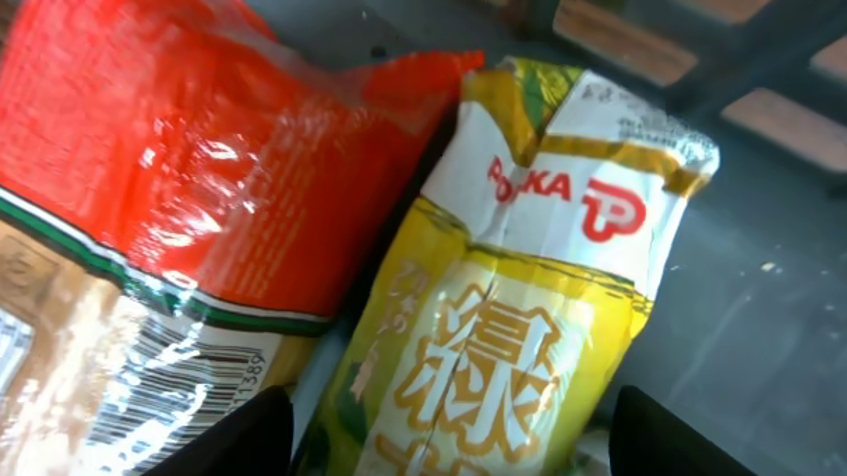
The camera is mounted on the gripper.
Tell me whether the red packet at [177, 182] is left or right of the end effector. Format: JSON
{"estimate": "left"}
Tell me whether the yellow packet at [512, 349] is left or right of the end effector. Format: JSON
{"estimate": "right"}
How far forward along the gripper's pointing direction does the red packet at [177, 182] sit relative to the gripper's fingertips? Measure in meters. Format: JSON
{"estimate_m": 0.008}
